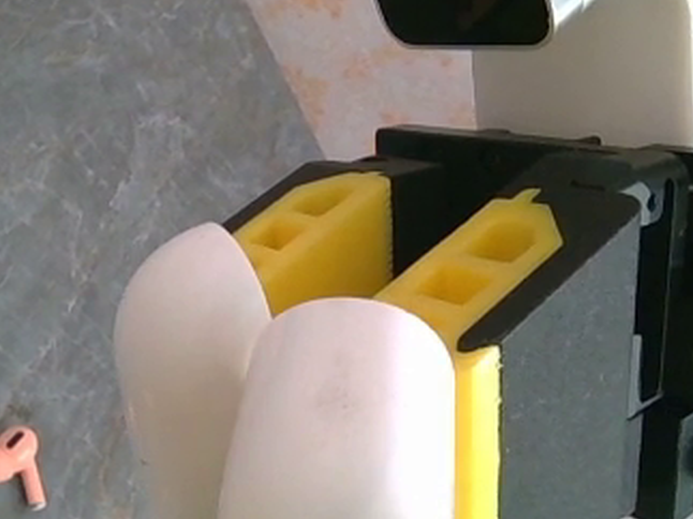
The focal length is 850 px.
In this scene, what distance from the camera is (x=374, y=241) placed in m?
0.16

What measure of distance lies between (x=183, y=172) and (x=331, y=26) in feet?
0.81

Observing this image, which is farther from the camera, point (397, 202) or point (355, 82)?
point (355, 82)

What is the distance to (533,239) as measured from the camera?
12.7cm

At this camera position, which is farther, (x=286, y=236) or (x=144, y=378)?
(x=286, y=236)

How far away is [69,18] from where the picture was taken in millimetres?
437

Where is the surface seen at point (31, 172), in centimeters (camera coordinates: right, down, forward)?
(-14.2, -3.9, 37.6)

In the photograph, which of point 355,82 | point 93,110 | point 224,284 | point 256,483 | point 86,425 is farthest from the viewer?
point 355,82

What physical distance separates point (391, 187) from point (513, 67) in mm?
43

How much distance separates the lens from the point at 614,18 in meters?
0.16

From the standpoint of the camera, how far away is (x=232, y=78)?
1.835ft

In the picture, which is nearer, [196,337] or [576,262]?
[196,337]

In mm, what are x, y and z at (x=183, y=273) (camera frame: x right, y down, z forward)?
(-17, 1, 89)

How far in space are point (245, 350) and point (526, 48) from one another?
95mm

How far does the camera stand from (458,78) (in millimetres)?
652

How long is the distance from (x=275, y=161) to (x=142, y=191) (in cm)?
14.7

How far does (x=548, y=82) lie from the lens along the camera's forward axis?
17.5 centimetres

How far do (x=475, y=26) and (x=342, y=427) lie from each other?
0.11 m

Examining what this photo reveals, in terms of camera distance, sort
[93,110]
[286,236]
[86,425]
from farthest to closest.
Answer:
1. [93,110]
2. [86,425]
3. [286,236]

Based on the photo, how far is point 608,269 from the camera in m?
0.12

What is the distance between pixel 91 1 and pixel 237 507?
43.9cm

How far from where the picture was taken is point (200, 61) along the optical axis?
1.745 feet

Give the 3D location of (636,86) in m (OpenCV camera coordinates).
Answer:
(0.056, -0.033, 0.164)
